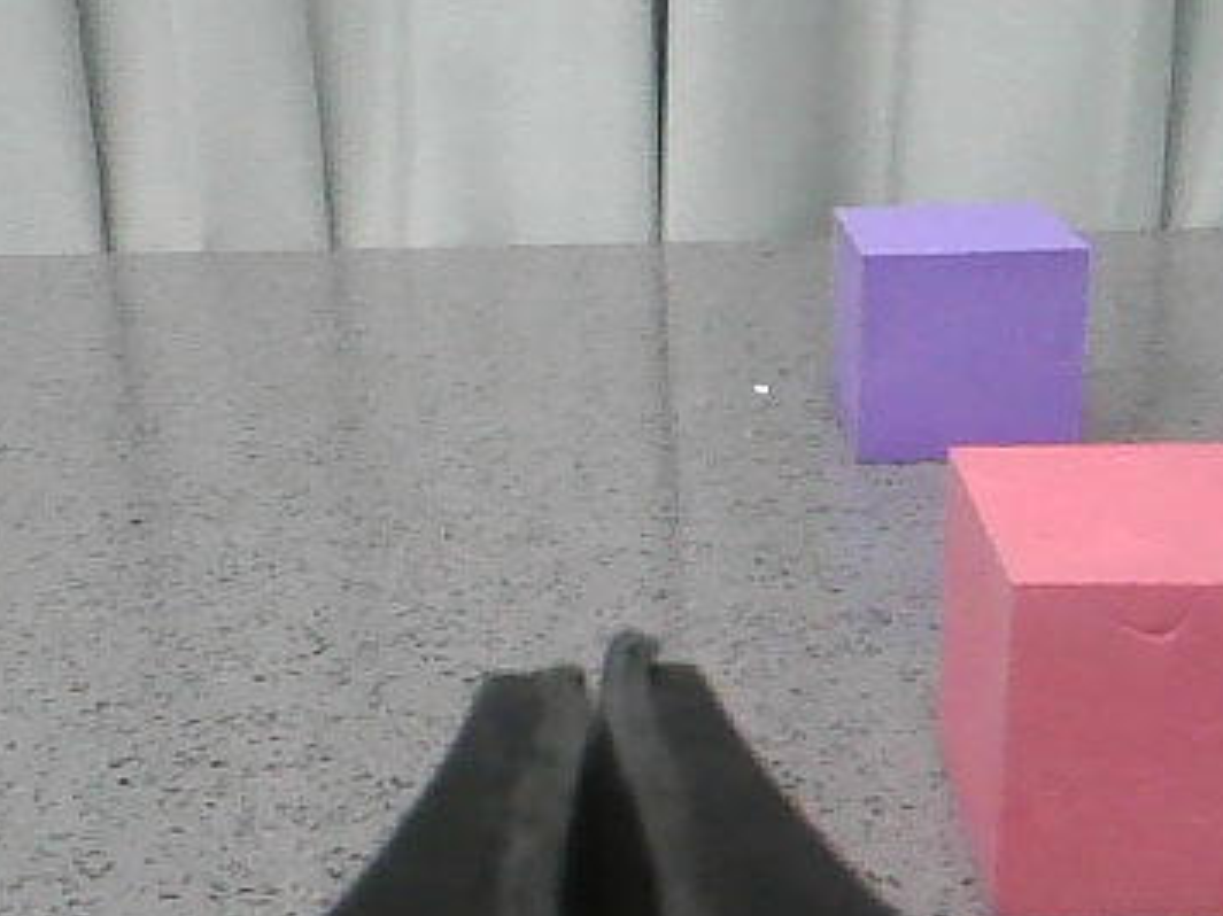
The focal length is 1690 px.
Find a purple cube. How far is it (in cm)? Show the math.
Position in the image: (966, 301)
Edges: (838, 332), (1083, 332)
Span in pixels = 1083 - 838 = 245 px
True span ≈ 6.4 cm
Distance = focal length × true span / span in pixels = 1690 × 6.4 / 245 = 44.1 cm
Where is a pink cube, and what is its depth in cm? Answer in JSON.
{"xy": [1179, 628], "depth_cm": 25.8}
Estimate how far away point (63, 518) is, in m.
0.453
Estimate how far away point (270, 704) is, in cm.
35.5
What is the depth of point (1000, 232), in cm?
45.8
